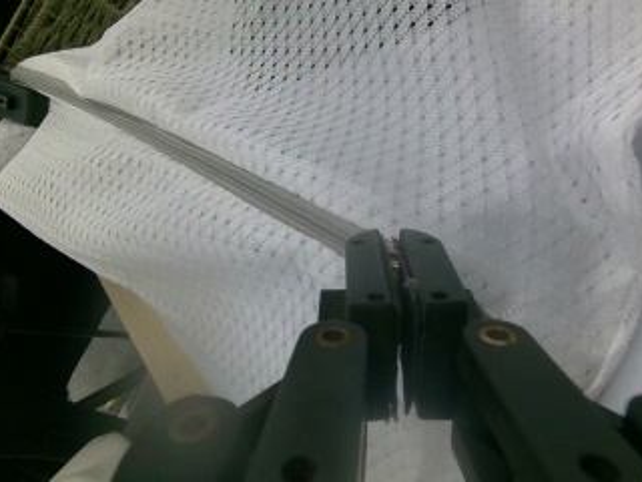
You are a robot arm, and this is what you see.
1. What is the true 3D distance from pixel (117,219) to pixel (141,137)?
About 3.7 centimetres.
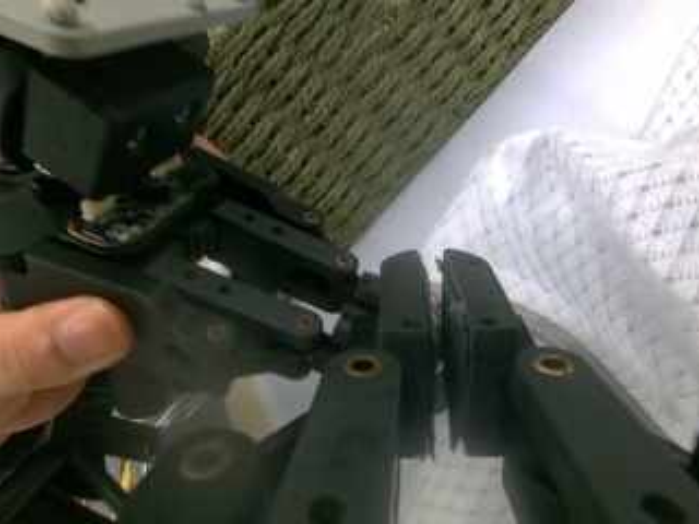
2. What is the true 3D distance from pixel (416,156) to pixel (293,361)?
About 16.9 centimetres.
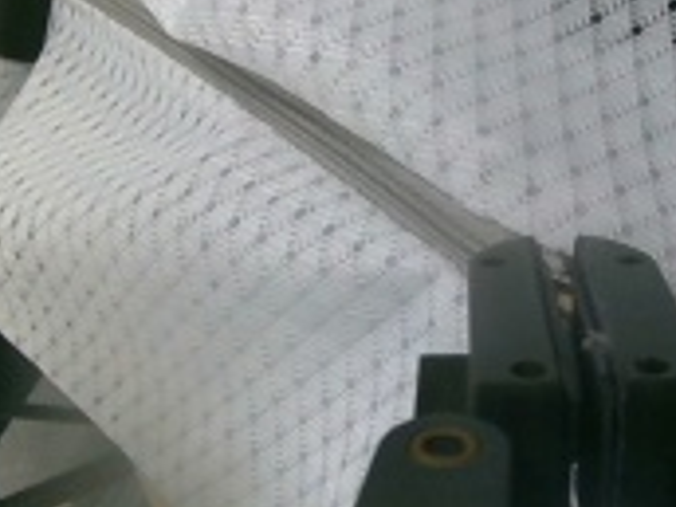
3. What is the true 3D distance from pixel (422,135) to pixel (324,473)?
About 5.8 centimetres.
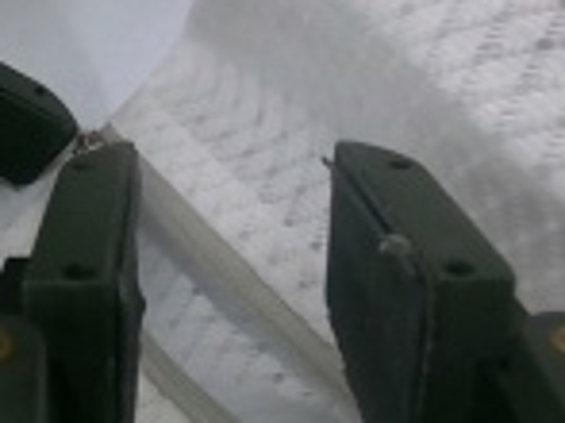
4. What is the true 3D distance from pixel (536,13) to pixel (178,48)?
About 7.9 centimetres.
